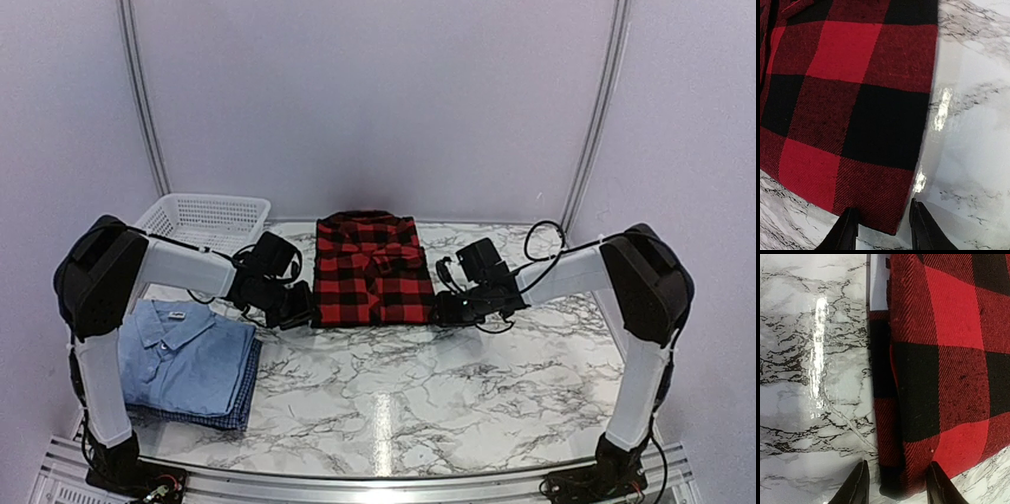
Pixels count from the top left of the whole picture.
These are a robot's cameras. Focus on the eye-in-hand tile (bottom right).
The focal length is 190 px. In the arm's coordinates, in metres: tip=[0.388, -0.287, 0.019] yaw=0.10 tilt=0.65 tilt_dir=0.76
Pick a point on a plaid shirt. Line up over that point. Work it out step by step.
Plaid shirt: at (961, 343)
Where the gripper would land: (897, 470)
Error right in the image ~ 0.030 m
Error up in the image ~ 0.066 m
Image right, in the arm's axes = (cos(yaw), sin(yaw)) = (cos(0.10), sin(0.10)) = (0.995, 0.100)
Image up, in the arm's axes = (-sin(yaw), cos(yaw)) = (-0.100, 0.995)
Move = error right * image right + error up * image up = 0.030 * (0.995, 0.100) + 0.066 * (-0.100, 0.995) = (0.023, 0.069) m
New position = tip + move = (0.388, -0.287) + (0.023, 0.069) = (0.411, -0.218) m
Distance to move = sqrt(0.023**2 + 0.069**2) = 0.073 m
Lined up before the move (within 0.02 m)? 0.073 >= 0.02, so no
